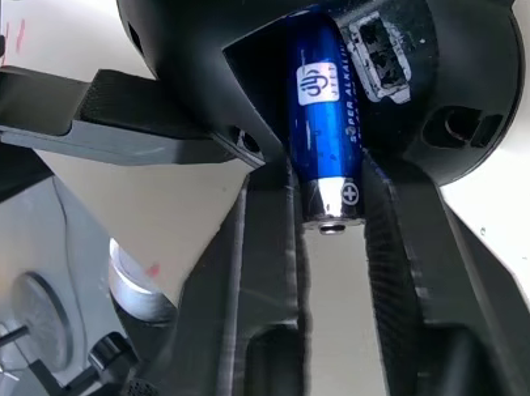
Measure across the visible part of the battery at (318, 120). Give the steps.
Actual span ≈ 1.3 cm
Edges: (289, 122), (359, 118)
Span in the image = √((359 - 289)² + (122 - 118)²) = 70 px
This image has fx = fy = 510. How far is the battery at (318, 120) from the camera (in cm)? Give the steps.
Distance from the camera = focal length · actual span / span in the image = 510 · 1.3 / 70 = 9.5 cm
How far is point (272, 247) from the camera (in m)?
0.070
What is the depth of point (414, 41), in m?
0.091
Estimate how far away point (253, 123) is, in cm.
10.4
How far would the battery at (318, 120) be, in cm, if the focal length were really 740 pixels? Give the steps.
Distance from the camera = focal length · actual span / span in the image = 740 · 1.3 / 70 = 13.7 cm
